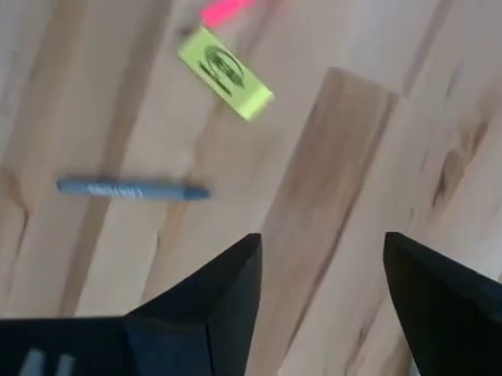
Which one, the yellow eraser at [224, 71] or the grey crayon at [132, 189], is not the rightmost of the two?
The grey crayon
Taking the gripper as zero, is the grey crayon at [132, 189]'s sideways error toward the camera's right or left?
Left
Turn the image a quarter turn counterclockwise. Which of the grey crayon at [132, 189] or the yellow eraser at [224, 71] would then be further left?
The yellow eraser
